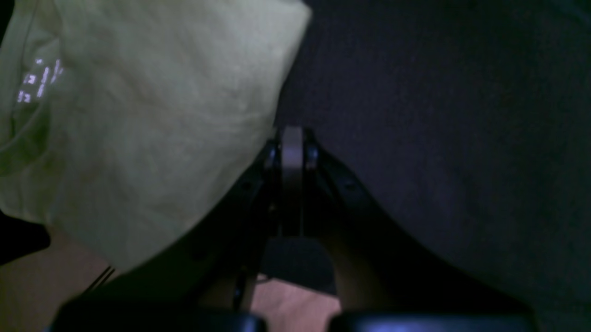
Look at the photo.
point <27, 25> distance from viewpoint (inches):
7.0
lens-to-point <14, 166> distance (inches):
7.1
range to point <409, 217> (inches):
7.8
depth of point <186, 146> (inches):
7.4
